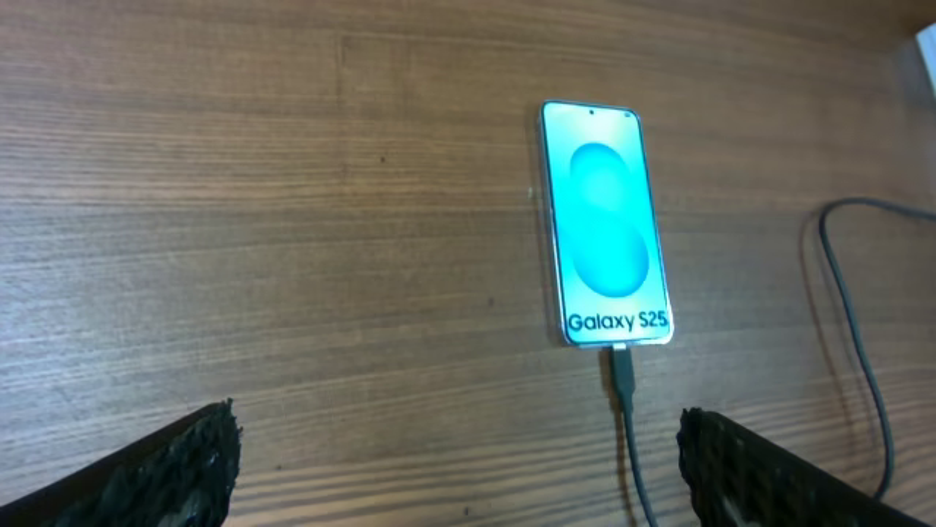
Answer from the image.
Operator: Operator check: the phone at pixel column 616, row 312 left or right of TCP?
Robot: For the phone at pixel column 616, row 312, it's right.
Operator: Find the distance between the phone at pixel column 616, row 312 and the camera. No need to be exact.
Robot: 27 cm from the camera.
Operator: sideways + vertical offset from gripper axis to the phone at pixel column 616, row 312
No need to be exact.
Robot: It's 8 cm right and 7 cm down in the gripper's frame.
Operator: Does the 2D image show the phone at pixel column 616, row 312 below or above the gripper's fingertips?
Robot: In the 2D image, the phone at pixel column 616, row 312 is above the gripper's fingertips.
